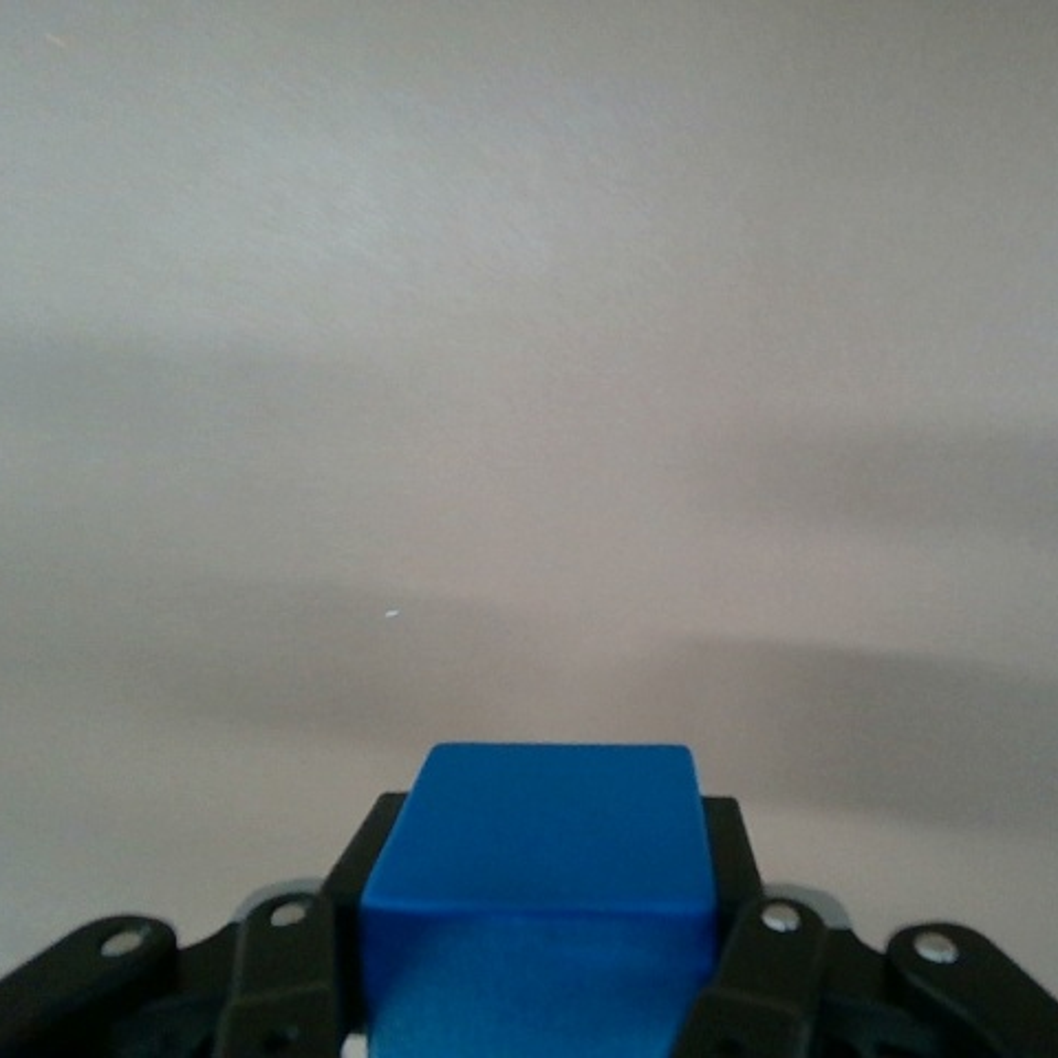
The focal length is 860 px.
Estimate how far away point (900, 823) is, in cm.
29.2
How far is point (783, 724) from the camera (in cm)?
28.9
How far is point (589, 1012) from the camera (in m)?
0.116
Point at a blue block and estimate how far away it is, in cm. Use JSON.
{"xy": [538, 904], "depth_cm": 11.5}
